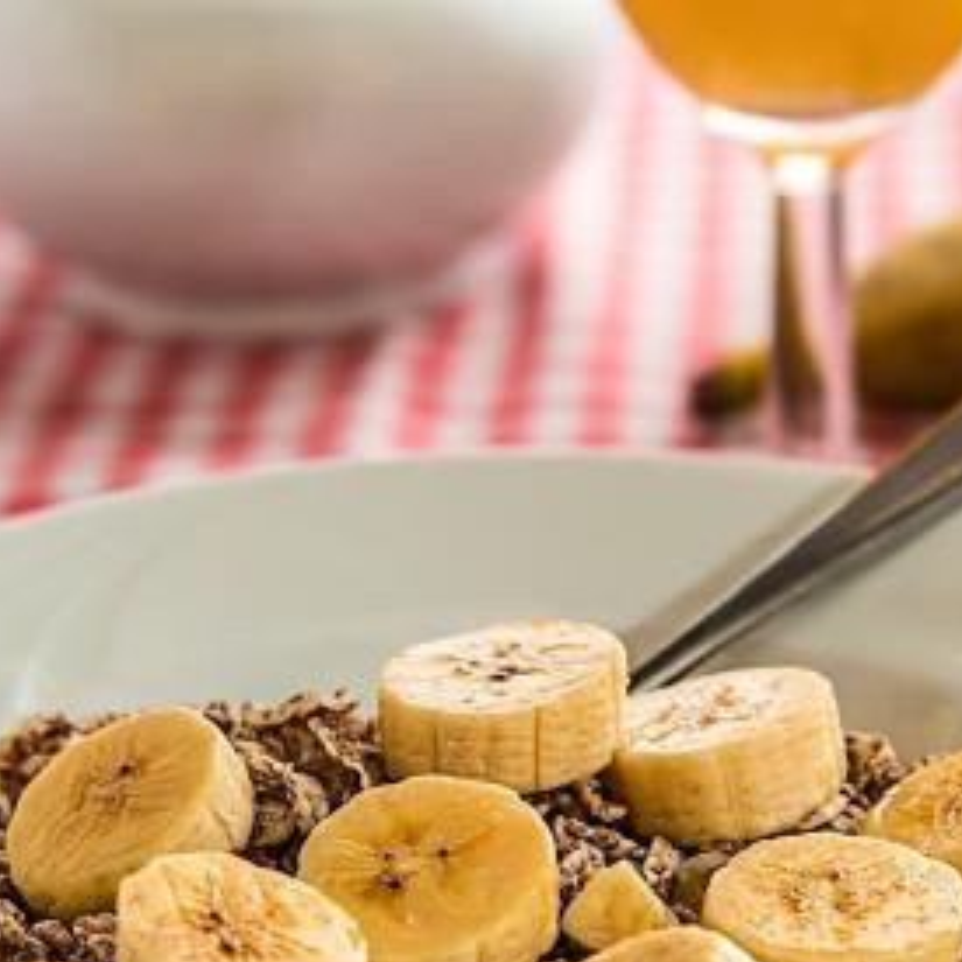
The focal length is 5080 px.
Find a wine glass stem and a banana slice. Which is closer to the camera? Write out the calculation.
Wine glass stem: at (813, 313), depth ≈ 85.2 cm
Banana slice: at (848, 918), depth ≈ 61.9 cm
Comparison: 61.9 < 85.2
Closer: banana slice
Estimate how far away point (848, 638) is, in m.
0.695
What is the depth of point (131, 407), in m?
0.930
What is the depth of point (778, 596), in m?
0.700
